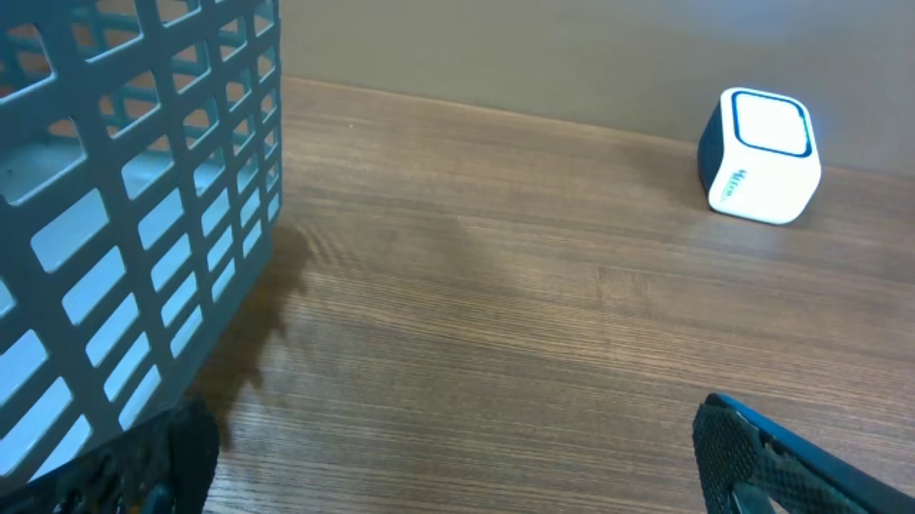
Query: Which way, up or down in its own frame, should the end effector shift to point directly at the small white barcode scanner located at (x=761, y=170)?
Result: down
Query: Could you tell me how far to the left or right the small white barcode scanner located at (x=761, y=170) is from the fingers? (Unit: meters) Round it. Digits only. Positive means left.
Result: -0.28
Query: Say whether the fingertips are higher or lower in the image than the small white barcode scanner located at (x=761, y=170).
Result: lower
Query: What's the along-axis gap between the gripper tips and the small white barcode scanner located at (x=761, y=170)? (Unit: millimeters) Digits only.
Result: 347
